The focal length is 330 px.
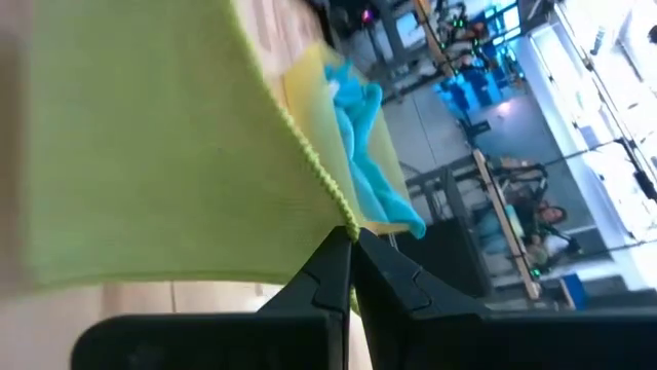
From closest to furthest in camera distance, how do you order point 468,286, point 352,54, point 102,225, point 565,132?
point 102,225, point 468,286, point 352,54, point 565,132

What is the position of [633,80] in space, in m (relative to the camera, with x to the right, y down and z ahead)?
(3.562, -1.176, 3.830)

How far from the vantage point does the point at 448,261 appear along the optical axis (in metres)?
2.44

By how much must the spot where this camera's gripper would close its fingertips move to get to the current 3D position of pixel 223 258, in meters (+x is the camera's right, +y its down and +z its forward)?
(-0.052, 0.012, 0.024)

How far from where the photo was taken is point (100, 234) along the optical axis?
0.16 meters

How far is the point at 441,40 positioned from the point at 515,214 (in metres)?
1.83

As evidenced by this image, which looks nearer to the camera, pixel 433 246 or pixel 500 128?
pixel 433 246

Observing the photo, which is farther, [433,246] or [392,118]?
[392,118]

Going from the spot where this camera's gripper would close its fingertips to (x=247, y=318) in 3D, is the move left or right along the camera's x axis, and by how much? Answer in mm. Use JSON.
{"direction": "left", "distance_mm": 19}

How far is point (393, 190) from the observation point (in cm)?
50.4

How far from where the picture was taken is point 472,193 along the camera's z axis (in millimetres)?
3221

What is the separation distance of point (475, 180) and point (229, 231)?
3.38m

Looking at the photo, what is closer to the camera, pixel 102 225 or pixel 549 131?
pixel 102 225

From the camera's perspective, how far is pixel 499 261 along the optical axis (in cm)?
278.7

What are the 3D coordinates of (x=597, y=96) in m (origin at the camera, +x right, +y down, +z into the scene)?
(3.275, -1.040, 3.982)

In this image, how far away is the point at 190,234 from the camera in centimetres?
14.1

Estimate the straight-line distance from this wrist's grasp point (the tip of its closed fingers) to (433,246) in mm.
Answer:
2560

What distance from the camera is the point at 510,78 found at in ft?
14.41

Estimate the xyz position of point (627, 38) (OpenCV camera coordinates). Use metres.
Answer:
(3.557, -1.695, 3.906)

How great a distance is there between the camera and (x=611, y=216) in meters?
2.97

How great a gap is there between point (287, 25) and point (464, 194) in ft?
10.06

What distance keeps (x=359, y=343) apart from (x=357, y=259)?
13.57 inches

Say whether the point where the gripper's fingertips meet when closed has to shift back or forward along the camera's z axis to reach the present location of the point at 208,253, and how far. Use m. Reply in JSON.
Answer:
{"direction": "forward", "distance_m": 0.028}

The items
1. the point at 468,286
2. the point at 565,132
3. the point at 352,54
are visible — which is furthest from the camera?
the point at 565,132

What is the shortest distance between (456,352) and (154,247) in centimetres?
14.5

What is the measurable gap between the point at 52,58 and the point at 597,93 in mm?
5198

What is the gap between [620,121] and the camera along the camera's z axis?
12.508 ft
